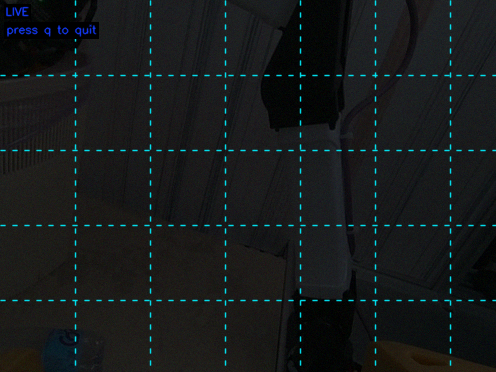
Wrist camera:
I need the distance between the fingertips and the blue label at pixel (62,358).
Approx. 0.373 m.
